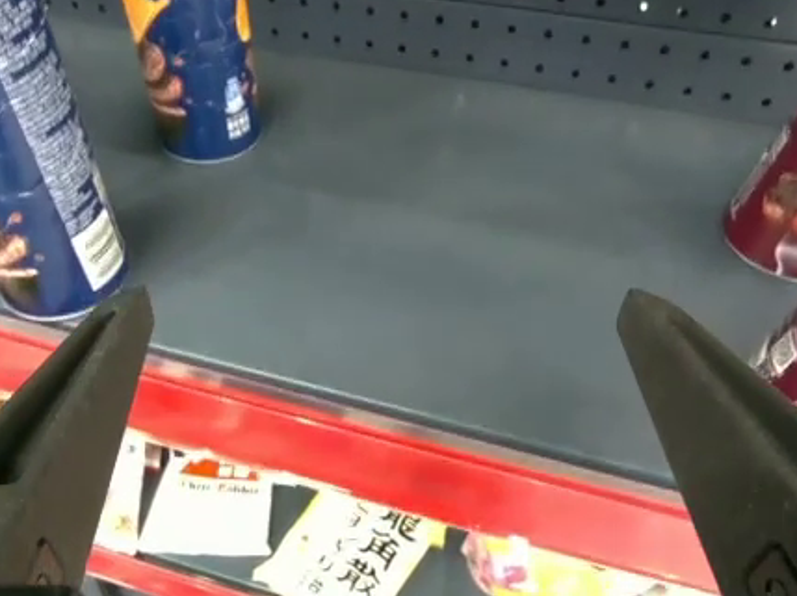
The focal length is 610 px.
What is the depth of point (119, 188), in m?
0.376
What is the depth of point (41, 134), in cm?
22.9
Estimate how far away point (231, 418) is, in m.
0.288
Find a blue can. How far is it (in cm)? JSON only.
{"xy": [192, 28], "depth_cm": 31.5}
